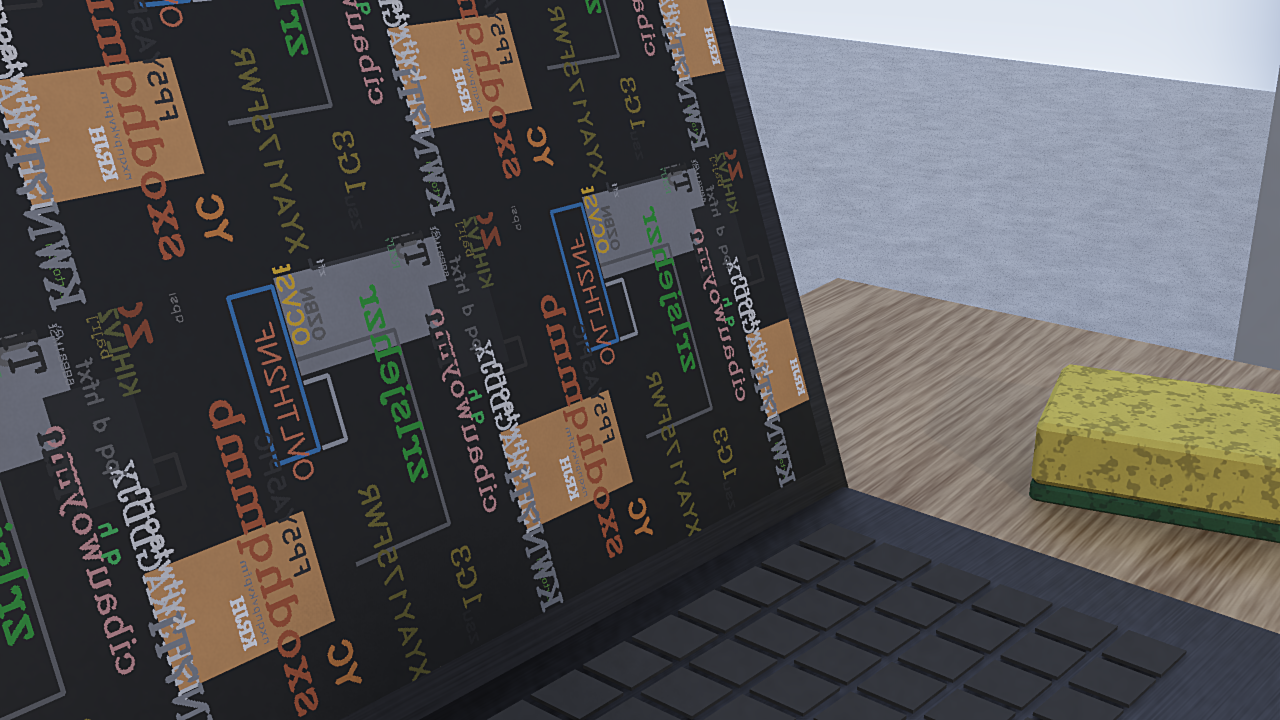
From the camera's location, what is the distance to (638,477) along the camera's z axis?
0.449m

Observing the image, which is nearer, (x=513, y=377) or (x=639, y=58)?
(x=513, y=377)

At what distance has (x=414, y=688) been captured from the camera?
0.386 m

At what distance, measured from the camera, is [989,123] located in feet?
13.902

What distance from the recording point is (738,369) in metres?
0.486

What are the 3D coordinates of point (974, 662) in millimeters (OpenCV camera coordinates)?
(85, 77, 414)

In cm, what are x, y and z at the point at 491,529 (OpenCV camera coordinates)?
(-3.7, 4.3, 40.8)

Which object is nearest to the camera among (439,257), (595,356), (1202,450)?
(439,257)

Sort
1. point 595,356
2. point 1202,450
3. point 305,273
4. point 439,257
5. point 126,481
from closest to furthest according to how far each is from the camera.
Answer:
point 126,481 → point 305,273 → point 439,257 → point 595,356 → point 1202,450

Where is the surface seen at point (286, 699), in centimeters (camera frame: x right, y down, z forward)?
(-7.8, 7.5, 36.0)

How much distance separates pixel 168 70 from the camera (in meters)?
0.357

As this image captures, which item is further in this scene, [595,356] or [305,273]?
[595,356]

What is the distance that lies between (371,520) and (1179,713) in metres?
0.201

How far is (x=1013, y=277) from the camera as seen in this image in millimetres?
2943

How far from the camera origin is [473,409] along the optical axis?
409mm

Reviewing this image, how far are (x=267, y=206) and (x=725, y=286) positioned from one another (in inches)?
6.28

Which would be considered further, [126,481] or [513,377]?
[513,377]

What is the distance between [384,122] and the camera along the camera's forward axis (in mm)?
399

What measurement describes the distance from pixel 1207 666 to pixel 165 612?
25.8 cm

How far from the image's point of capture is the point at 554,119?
1.451 feet

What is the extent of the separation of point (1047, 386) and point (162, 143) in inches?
15.50

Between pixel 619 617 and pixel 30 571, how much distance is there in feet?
0.536
